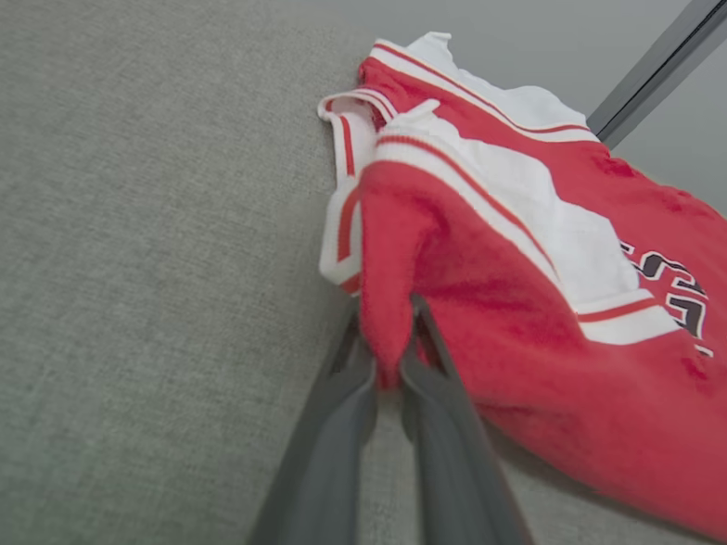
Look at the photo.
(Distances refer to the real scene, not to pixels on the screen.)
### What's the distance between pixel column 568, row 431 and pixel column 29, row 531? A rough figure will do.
Approx. 0.14 m.

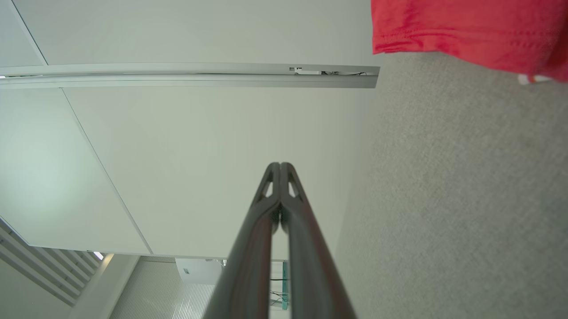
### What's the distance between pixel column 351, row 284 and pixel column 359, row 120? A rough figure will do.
Approx. 0.49 m.

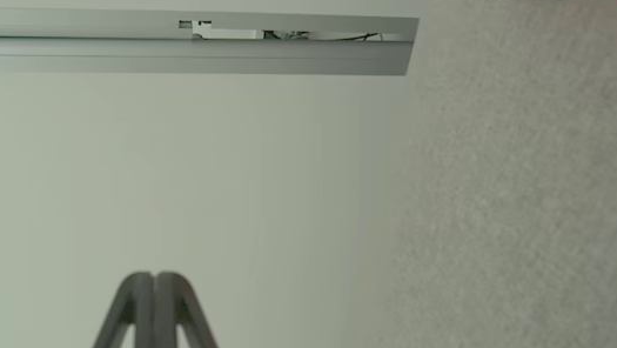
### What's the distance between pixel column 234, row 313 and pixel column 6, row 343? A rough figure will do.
Approx. 0.37 m.

